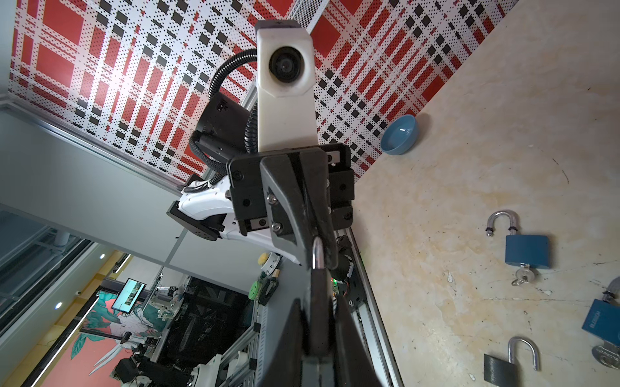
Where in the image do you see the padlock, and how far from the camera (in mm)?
(319, 302), 83 mm

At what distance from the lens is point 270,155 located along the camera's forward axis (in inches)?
6.24

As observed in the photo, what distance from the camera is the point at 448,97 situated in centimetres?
57.9

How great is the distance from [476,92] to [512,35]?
0.474 ft

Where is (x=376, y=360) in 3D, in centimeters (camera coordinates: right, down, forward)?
(11.6, 30.0, 40.6)

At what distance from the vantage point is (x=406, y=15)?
0.585 metres

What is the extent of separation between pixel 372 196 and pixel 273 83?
0.555m

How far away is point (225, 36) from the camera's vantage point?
0.564 metres

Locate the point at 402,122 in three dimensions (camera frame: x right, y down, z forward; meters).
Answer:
(0.259, -0.185, 0.639)

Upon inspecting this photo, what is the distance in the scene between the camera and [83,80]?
58.2 cm

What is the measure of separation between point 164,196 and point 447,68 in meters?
1.019

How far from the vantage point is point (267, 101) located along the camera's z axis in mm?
153

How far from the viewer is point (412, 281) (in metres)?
0.422

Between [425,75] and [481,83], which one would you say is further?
[425,75]

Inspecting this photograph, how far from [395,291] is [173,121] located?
738 mm

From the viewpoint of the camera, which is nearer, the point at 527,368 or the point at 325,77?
the point at 527,368

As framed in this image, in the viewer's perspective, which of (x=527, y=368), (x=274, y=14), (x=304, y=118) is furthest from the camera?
(x=274, y=14)

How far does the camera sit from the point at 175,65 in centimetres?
58.6
